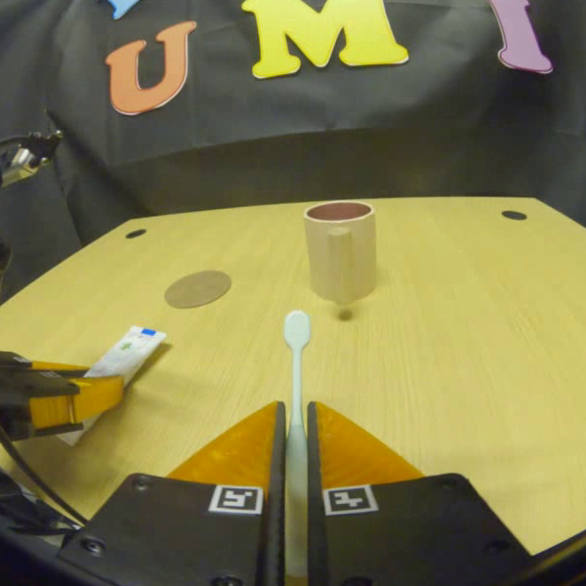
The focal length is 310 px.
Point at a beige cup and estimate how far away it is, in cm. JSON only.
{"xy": [339, 223], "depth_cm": 28.6}
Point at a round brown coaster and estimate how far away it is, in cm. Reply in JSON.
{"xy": [204, 283], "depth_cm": 41.3}
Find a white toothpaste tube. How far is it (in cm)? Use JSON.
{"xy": [140, 342], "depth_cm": 28.8}
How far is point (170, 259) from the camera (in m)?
0.507
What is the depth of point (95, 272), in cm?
50.0
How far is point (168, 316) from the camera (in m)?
0.349
